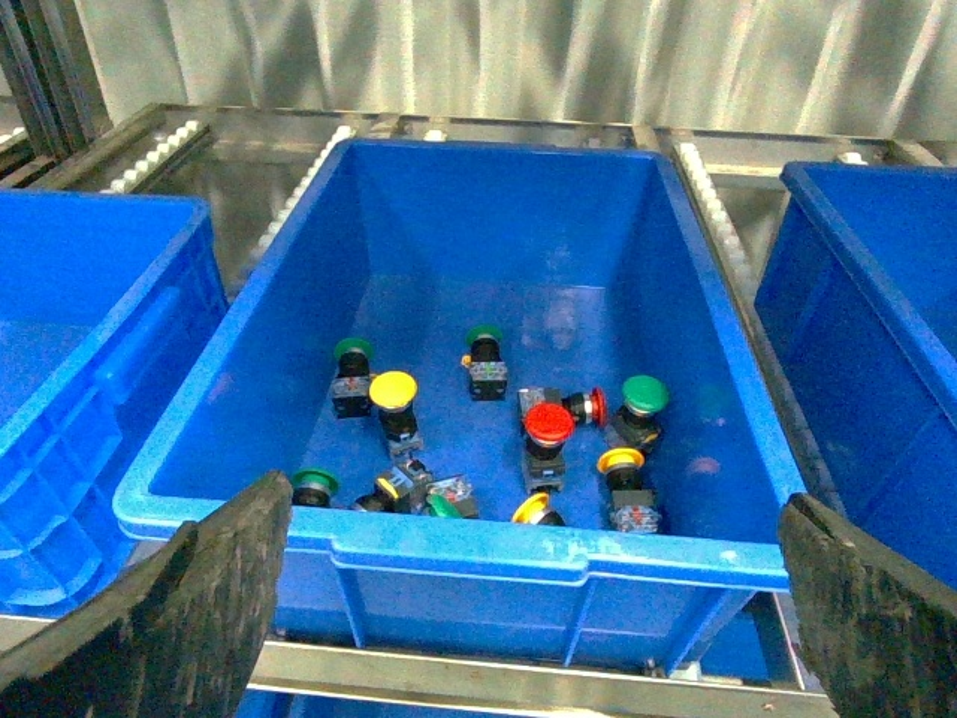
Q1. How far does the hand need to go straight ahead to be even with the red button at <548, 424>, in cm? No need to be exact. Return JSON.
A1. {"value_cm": 32}

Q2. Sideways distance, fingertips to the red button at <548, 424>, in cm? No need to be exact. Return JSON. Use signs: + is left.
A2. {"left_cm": -5}

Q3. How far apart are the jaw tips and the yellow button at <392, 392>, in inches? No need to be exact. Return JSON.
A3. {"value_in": 17}

